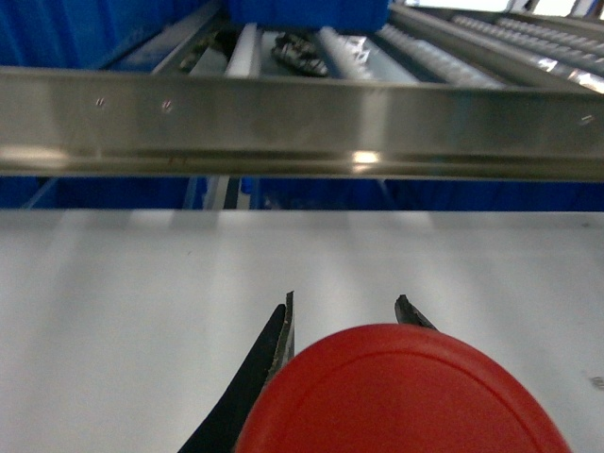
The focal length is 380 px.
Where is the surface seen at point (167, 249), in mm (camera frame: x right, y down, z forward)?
(-161, 13, 427)

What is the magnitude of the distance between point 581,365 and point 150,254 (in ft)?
1.473

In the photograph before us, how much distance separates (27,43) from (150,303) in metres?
0.265

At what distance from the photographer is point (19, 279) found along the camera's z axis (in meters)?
0.385

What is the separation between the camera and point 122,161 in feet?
1.230

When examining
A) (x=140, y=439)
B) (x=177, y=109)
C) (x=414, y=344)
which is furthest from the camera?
(x=177, y=109)

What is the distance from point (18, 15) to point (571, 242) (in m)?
0.641

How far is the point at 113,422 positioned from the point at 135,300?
0.380 ft

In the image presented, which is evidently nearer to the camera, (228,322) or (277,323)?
(277,323)

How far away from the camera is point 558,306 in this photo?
41.6 centimetres

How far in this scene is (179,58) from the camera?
1.518ft

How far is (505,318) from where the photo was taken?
39.8cm

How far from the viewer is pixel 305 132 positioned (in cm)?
36.9

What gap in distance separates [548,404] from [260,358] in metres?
0.361

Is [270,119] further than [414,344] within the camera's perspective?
Yes

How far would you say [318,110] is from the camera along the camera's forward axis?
1.164 feet

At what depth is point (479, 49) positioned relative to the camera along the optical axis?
668 mm

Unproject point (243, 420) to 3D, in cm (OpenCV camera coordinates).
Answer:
(-1.2, 3.2, 6.8)

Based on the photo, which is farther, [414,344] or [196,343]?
[196,343]

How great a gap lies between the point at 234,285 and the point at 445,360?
1.156ft

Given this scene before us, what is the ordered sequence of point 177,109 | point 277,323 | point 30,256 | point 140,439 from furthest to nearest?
1. point 30,256
2. point 177,109
3. point 140,439
4. point 277,323

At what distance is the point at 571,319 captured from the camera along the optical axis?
406mm

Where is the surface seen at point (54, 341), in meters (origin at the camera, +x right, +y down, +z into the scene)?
(-0.230, 0.092, 0.342)
